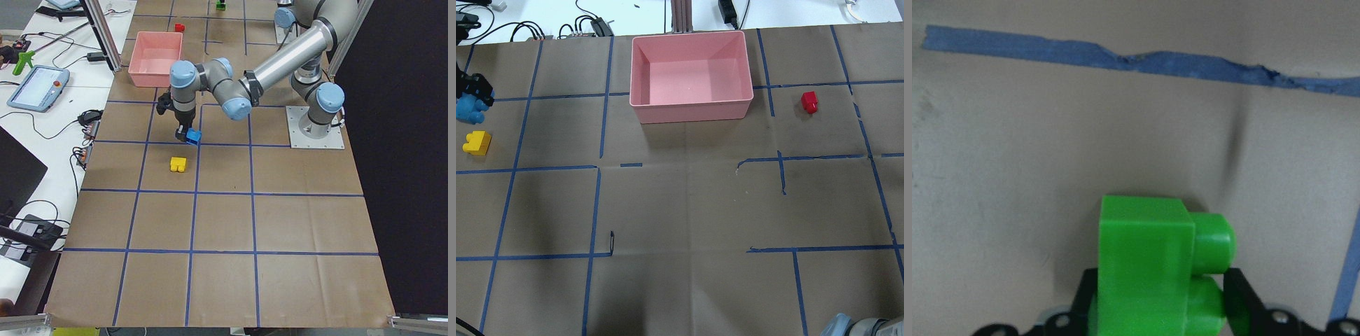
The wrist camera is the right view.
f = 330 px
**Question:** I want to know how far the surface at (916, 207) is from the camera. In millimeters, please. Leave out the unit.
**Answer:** 153

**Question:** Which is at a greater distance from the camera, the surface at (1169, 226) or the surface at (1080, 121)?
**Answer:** surface at (1080, 121)

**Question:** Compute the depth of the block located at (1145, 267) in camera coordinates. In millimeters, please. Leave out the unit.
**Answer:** 128

